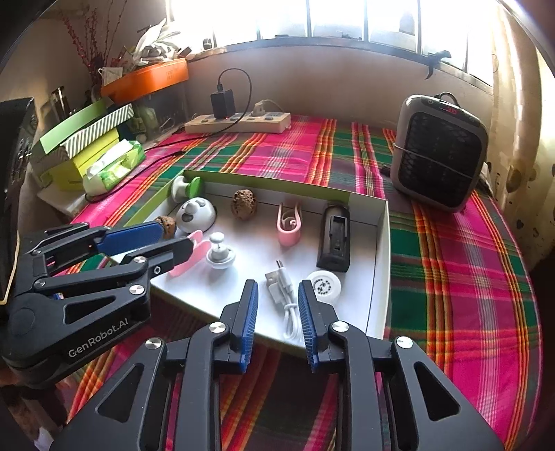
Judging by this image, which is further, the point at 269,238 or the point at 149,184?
the point at 149,184

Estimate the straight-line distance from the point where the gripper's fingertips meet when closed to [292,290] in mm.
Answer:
29

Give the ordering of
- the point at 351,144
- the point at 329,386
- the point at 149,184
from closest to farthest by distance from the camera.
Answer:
the point at 329,386
the point at 149,184
the point at 351,144

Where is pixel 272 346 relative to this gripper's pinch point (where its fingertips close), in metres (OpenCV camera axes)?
(-0.003, 0.038, -0.003)

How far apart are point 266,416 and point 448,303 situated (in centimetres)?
17.4

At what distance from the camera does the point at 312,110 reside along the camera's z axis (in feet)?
1.571

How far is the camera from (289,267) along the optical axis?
0.588 ft

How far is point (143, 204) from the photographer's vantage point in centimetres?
26.5

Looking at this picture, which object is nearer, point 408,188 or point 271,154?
point 408,188

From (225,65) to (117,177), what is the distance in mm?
421

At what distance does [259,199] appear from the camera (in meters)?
0.233

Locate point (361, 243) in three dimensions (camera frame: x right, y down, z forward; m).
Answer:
(0.081, 0.010, 0.190)

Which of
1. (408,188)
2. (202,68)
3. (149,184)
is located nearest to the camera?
(408,188)

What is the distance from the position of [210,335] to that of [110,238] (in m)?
0.106

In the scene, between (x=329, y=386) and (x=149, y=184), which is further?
(x=149, y=184)

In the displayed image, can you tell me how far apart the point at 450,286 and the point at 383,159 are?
0.786 feet

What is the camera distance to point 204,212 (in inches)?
8.33

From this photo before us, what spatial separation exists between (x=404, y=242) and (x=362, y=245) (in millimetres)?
50

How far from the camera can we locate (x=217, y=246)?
17.4 cm

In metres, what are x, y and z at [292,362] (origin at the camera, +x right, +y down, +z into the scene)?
(0.011, 0.088, 0.127)

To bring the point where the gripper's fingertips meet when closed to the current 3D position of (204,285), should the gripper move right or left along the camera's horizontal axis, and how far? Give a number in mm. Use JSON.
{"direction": "left", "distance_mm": 62}

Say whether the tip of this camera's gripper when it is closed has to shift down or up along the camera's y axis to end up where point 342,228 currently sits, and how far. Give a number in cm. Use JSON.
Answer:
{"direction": "up", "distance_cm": 4.0}

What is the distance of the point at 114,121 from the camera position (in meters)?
0.337

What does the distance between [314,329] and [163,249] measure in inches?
3.93

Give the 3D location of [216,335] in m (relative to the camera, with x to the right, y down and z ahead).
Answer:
(-0.022, 0.039, 0.072)

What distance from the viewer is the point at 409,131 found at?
0.185 meters

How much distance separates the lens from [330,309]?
9.4 centimetres
